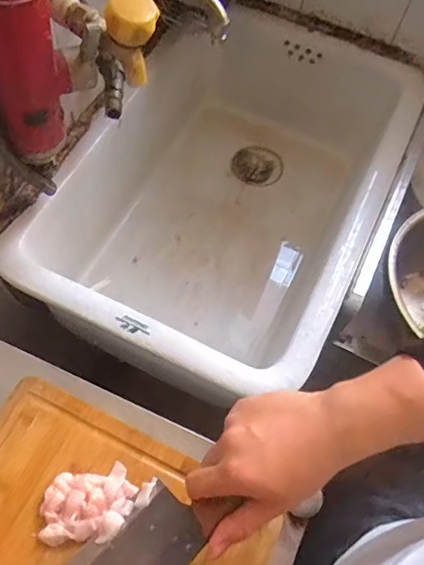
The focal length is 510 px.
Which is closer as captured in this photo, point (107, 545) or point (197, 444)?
point (107, 545)

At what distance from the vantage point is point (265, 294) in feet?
2.615

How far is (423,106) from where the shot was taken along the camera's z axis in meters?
0.824

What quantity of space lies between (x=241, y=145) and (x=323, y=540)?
2.168 feet

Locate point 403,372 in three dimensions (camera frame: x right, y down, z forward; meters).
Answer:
(0.135, 0.064, 0.368)

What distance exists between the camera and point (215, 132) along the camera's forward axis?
92.8 centimetres

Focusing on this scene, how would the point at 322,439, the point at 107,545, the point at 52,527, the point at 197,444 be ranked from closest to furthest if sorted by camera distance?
the point at 322,439 → the point at 107,545 → the point at 52,527 → the point at 197,444

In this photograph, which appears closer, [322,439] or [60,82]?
[322,439]

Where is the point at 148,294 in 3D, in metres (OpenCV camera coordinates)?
(-0.096, 0.019, 0.780)

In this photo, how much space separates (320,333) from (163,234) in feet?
1.189

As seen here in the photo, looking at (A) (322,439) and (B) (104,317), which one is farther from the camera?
(B) (104,317)

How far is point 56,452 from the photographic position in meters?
0.482

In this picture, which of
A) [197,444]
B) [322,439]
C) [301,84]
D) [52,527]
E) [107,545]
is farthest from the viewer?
[301,84]

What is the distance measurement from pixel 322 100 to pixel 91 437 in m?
0.667

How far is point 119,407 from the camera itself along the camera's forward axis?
534 millimetres

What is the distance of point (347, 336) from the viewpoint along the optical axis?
701 mm

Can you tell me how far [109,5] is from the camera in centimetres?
44.3

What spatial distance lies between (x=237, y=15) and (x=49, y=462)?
2.246 ft

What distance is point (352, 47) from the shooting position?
0.803 m

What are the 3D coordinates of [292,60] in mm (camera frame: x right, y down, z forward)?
(127, -353, 851)

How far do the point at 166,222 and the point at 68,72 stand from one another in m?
0.386

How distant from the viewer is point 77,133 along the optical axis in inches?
26.60

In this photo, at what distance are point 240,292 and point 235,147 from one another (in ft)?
0.959
